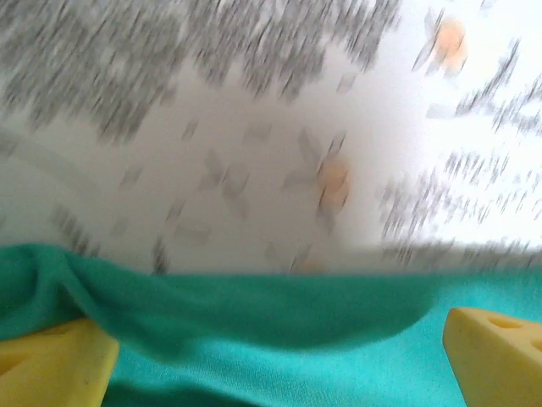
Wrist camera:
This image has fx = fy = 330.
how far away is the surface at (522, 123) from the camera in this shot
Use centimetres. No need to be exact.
Roughly 12 centimetres.
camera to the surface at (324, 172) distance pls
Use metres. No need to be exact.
Roughly 0.11 metres.
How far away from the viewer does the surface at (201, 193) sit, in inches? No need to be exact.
Roughly 4 inches.
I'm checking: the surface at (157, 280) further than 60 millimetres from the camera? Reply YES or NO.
YES.
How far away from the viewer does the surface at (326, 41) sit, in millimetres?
Roughly 100 millimetres.
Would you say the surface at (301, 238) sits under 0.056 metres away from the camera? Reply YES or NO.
NO.
